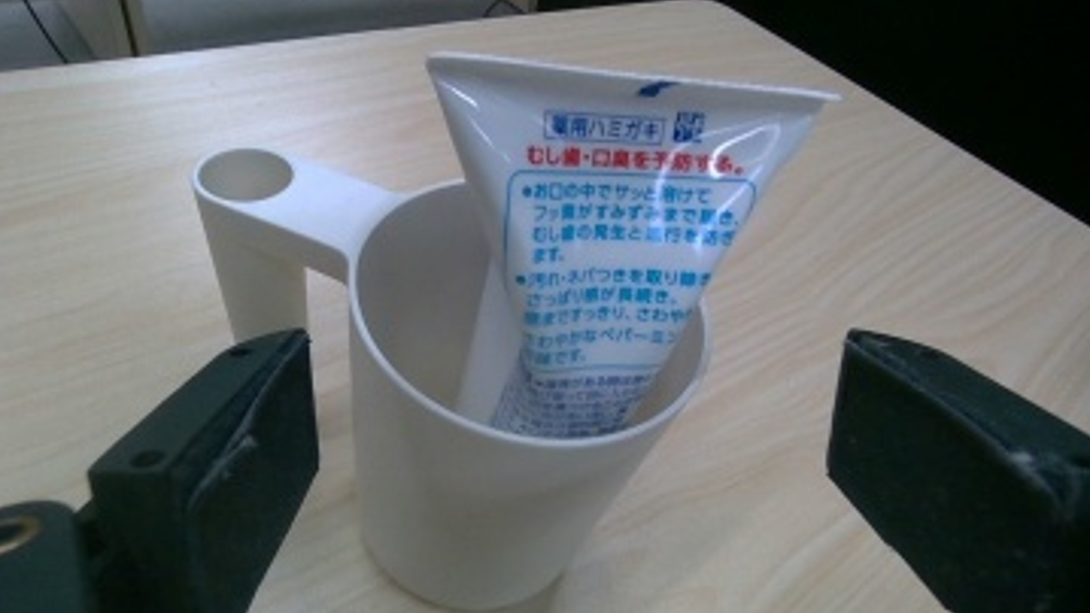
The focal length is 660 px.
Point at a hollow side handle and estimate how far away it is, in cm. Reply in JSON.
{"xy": [289, 213], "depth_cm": 13.6}
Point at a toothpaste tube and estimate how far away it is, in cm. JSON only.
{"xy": [620, 162], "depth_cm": 9.8}
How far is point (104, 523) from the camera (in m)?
0.063
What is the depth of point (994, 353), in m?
0.306
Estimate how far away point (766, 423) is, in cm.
25.2
